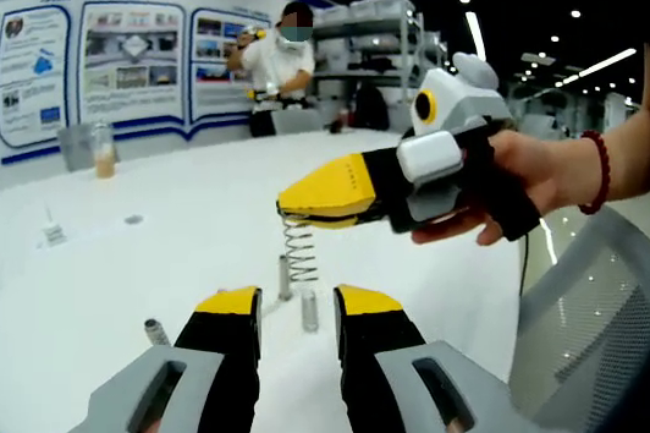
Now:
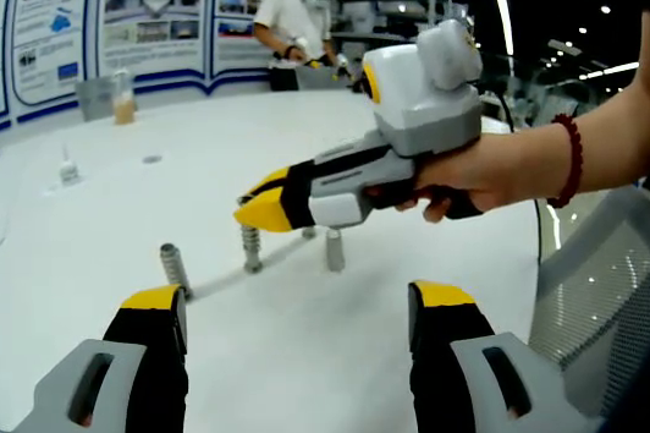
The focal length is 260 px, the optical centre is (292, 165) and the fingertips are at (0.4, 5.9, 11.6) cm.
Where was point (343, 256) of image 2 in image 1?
[317, 316]
